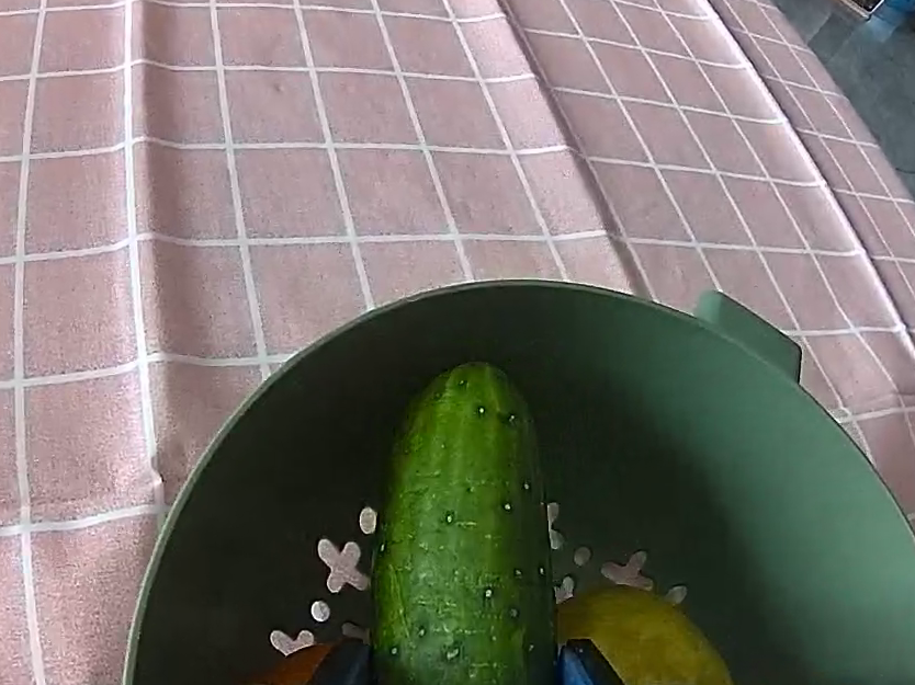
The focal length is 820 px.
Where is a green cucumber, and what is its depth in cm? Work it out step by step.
Position in the image: (459, 580)
Endpoints: (376, 628), (553, 621)
Apparent size = sqrt((553 - 376)**2 + (628 - 621)**2) = 177 px
Physical size ~ 3.3 cm
Distance from the camera = focal length * physical size / apparent size = 820 * 3.3 / 177 = 15.3 cm
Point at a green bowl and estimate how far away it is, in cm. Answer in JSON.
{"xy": [690, 466], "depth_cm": 22.3}
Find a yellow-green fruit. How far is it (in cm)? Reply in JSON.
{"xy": [647, 639], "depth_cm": 17.9}
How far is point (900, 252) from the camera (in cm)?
40.6
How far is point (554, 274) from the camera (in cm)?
29.6
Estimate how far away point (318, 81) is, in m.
0.301
